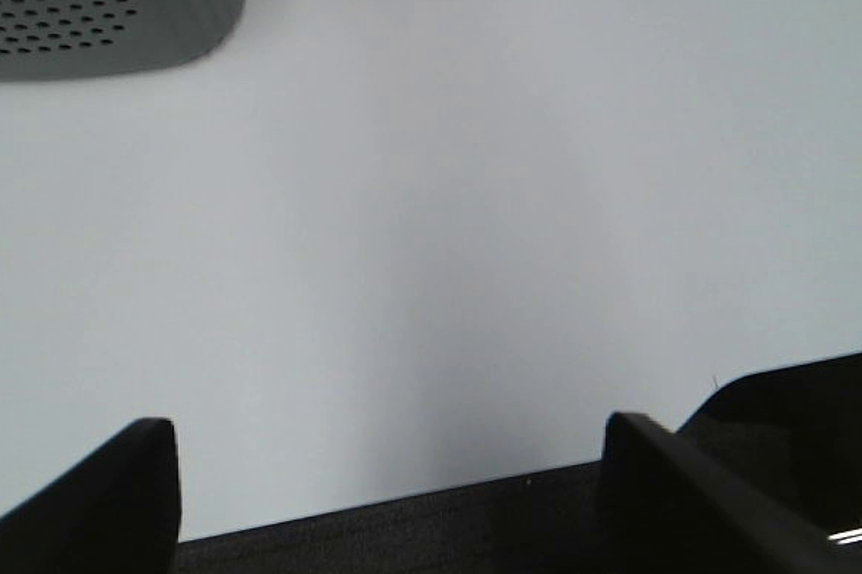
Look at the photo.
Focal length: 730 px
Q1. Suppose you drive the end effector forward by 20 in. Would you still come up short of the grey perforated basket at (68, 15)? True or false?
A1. False

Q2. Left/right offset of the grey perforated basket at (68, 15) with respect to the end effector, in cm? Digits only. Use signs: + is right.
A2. -13.6

